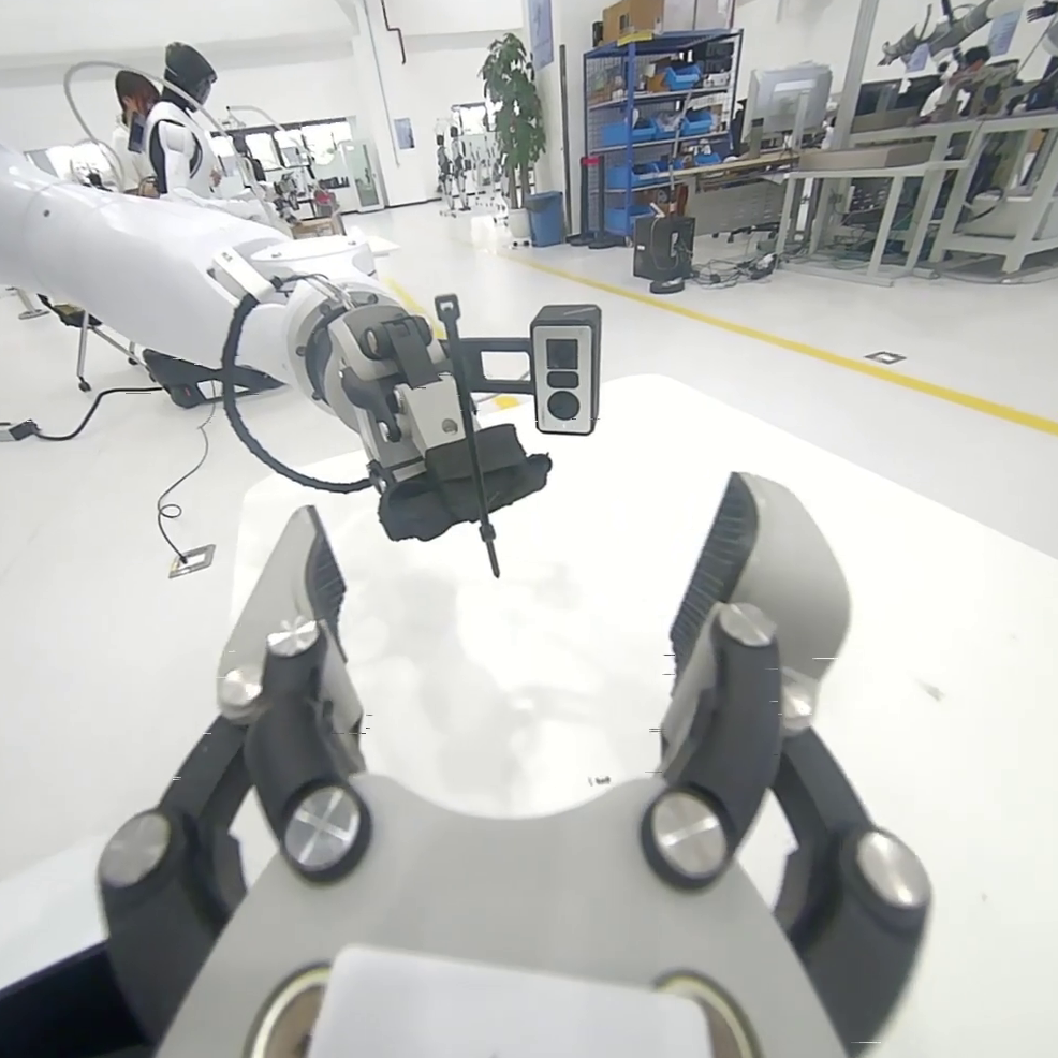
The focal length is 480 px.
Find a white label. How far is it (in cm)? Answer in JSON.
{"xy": [405, 1023], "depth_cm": 4.2}
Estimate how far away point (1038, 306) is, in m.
2.474
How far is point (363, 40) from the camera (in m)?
5.243
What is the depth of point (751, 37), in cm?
411.4
